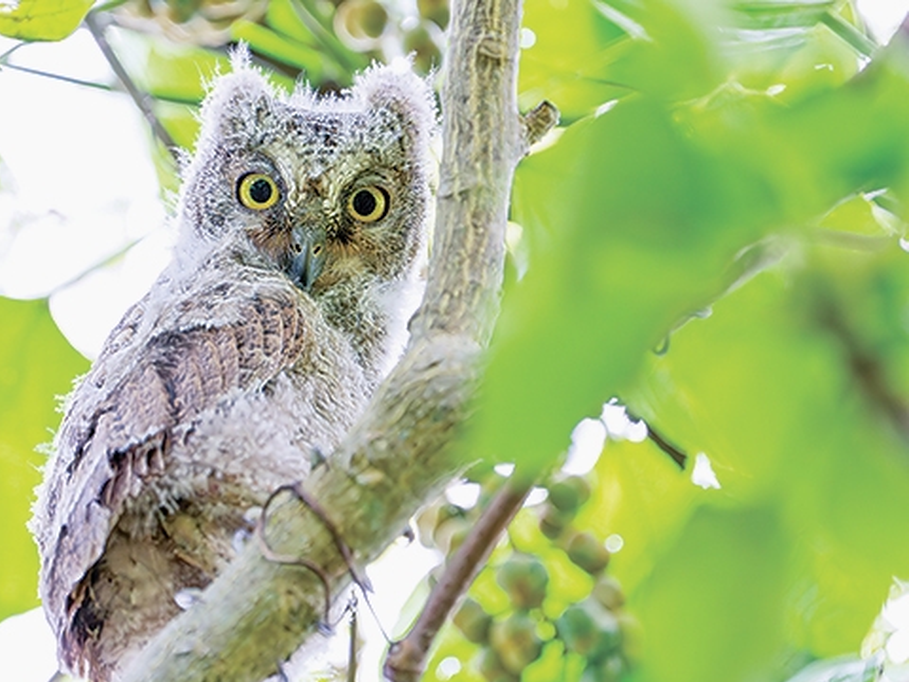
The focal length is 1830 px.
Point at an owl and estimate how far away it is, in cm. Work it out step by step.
Pixel: (235, 353)
Endpoints: (65, 665), (389, 69)
Size in pixels = √((389 - 65)² + (665 - 69)²) = 678 px
Actual size ≈ 17.0 cm
Depth = focal length · actual size / size in pixels = 1830 · 17.0 / 678 = 45.9 cm
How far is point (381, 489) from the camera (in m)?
0.31
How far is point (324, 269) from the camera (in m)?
0.53
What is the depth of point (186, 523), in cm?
43.4
